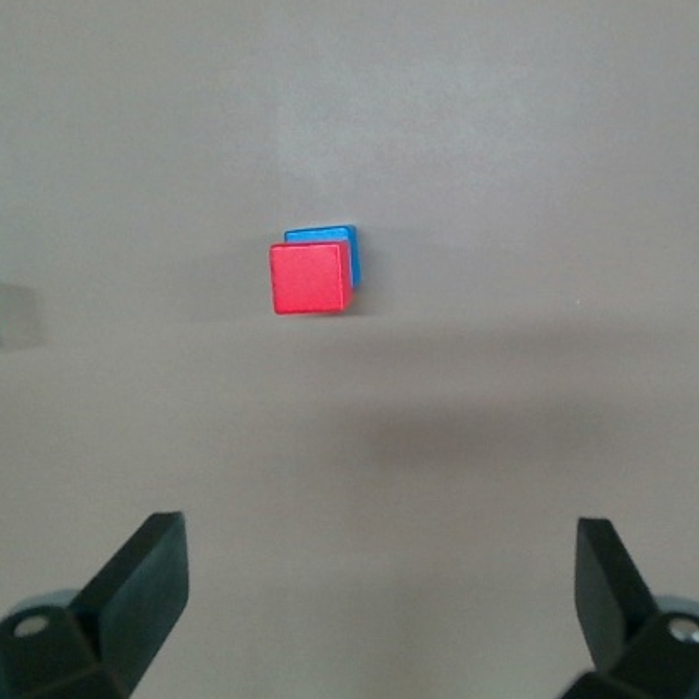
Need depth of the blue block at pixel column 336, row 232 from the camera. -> 509mm
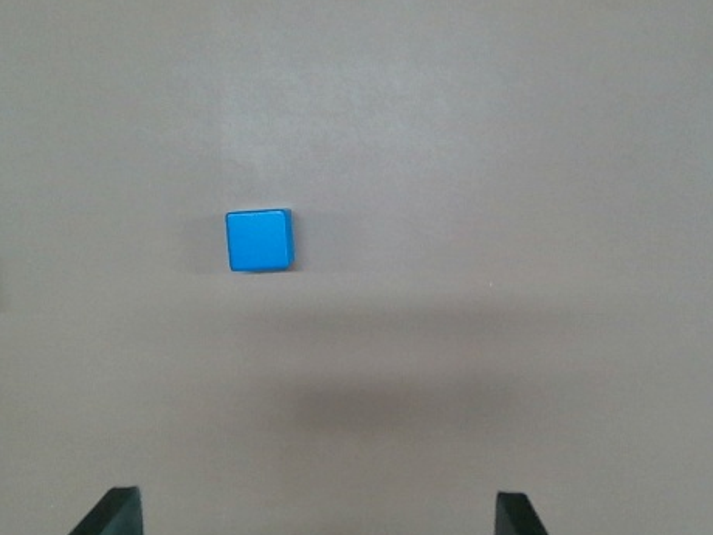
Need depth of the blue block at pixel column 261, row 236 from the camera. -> 505mm
